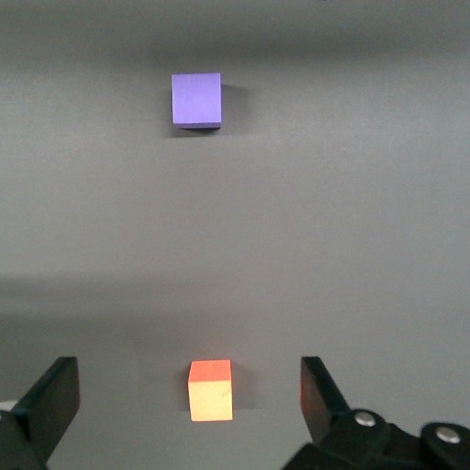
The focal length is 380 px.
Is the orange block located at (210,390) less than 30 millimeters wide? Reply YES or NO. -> NO
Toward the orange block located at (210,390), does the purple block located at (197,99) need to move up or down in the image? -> Down
